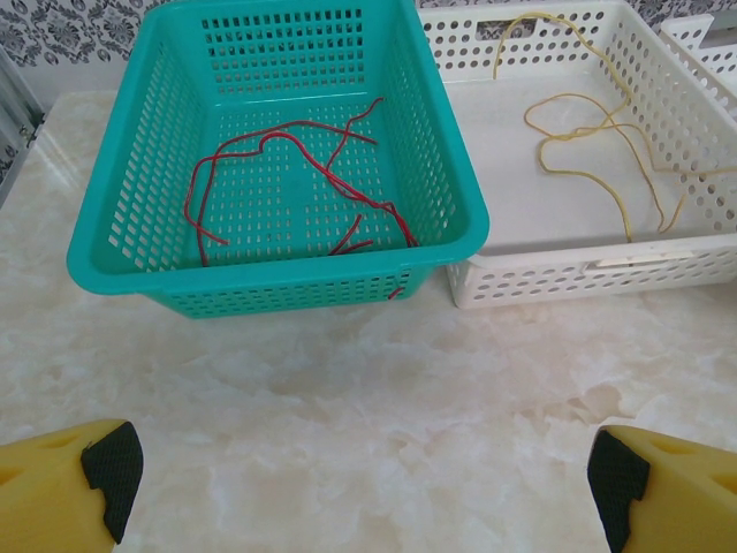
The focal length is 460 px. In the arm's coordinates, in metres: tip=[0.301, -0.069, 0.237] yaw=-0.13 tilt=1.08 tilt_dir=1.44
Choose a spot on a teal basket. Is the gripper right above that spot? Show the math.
Teal basket: pixel (93, 248)
Where the gripper would land: (358, 550)
Gap right in the picture: about -0.167 m
Gap up in the picture: about 0.150 m
Picture right, in the arm's axes = (cos(yaw), sin(yaw)) = (cos(-0.13), sin(-0.13)) = (0.992, -0.130)
Picture up, in the arm's axes = (-sin(yaw), cos(yaw)) = (0.130, 0.992)
Move = gap right * picture right + gap up * picture up = -0.167 * (0.992, -0.130) + 0.150 * (0.130, 0.992) = (-0.146, 0.171) m
Target = tip + move = (0.301, -0.069) + (-0.146, 0.171) = (0.155, 0.102) m
Distance to move = sqrt((-0.146)^2 + 0.171^2) = 0.225 m
Lined up (within 0.02 m)? 0.225 >= 0.02, so no
